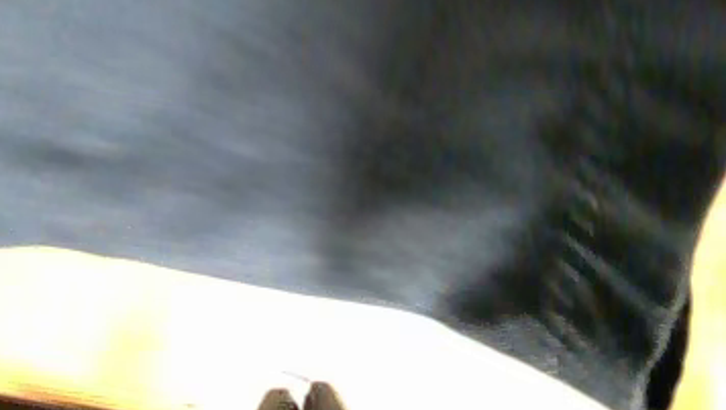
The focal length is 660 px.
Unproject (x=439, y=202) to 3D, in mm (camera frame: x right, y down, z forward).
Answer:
(13, 0, 118)

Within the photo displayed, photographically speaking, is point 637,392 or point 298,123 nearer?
point 298,123

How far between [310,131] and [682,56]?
0.054 meters

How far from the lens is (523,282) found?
0.130m

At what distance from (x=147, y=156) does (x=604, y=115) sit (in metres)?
0.079

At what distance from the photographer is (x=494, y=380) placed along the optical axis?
6.48 inches

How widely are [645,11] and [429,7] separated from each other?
0.026m

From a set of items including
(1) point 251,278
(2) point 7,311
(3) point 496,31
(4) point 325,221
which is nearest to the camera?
(3) point 496,31

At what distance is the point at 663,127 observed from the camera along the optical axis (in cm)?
9.7

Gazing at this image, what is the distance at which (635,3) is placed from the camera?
83 mm

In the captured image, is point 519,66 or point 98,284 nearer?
point 519,66

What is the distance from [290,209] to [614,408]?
9.2 cm

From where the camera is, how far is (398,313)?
14.9 centimetres

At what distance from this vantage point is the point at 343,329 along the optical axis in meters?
0.161

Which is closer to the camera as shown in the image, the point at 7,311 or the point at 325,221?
the point at 325,221

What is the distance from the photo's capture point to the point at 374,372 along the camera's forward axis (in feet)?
0.573

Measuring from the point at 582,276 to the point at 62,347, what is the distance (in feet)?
0.545

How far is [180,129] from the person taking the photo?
11.4cm

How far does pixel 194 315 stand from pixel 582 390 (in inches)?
3.79

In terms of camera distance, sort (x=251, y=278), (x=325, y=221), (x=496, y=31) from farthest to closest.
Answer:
(x=251, y=278)
(x=325, y=221)
(x=496, y=31)

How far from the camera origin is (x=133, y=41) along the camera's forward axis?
0.327 ft

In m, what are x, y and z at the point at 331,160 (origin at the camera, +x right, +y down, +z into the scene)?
(-0.006, -0.008, 0.114)

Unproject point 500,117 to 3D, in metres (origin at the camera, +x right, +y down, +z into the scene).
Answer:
(0.020, -0.013, 0.100)
